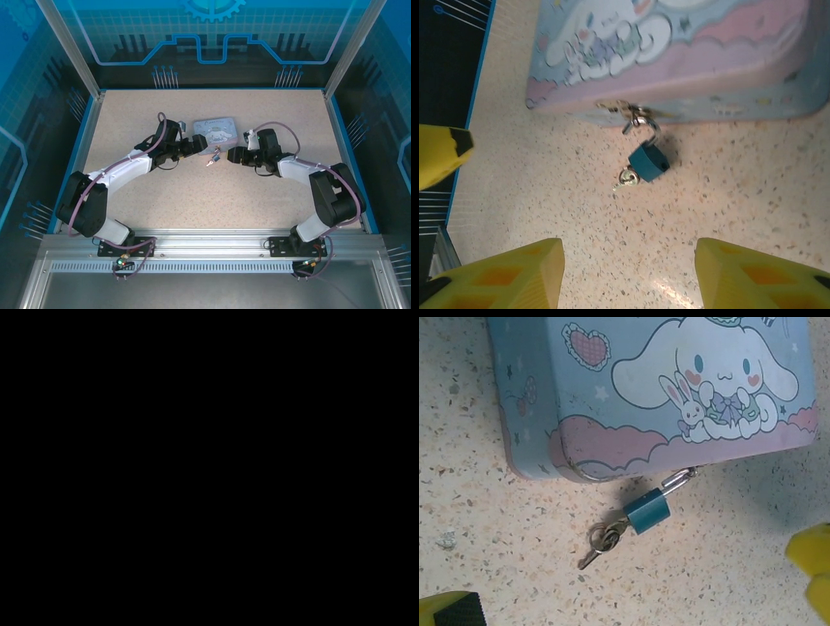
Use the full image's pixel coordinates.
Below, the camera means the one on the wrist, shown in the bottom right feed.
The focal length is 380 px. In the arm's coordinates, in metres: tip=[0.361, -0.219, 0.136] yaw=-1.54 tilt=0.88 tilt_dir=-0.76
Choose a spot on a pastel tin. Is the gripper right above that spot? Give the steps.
Pastel tin: pixel (641, 339)
Where the gripper would land: (506, 560)
Offset right in the picture ~ 0.025 m
Offset up in the picture ~ 0.094 m
Picture right, in the arm's axes = (cos(yaw), sin(yaw)) = (cos(-1.54), sin(-1.54)) = (0.031, -1.000)
Picture up, in the arm's axes = (-sin(yaw), cos(yaw)) = (1.000, 0.031)
Move = offset right * picture right + offset up * picture up = 0.025 * (0.031, -1.000) + 0.094 * (1.000, 0.031) = (0.095, -0.022) m
Target = tip + move = (0.361, -0.219) + (0.095, -0.022) = (0.456, -0.241) m
Distance to move = sqrt(0.095**2 + (-0.022)**2) = 0.098 m
Lined up (within 0.02 m)? 0.098 >= 0.02, so no
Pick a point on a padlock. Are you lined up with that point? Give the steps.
Padlock: pixel (645, 511)
Where the gripper would land: (506, 560)
Offset right in the picture ~ 0.074 m
Offset up in the picture ~ 0.025 m
Picture right, in the arm's axes = (cos(yaw), sin(yaw)) = (cos(-1.54), sin(-1.54)) = (0.031, -1.000)
Picture up, in the arm's axes = (-sin(yaw), cos(yaw)) = (1.000, 0.031)
Move = offset right * picture right + offset up * picture up = 0.074 * (0.031, -1.000) + 0.025 * (1.000, 0.031) = (0.027, -0.073) m
Target = tip + move = (0.361, -0.219) + (0.027, -0.073) = (0.388, -0.292) m
Distance to move = sqrt(0.027**2 + (-0.073)**2) = 0.078 m
Lined up (within 0.02 m)? 0.078 >= 0.02, so no
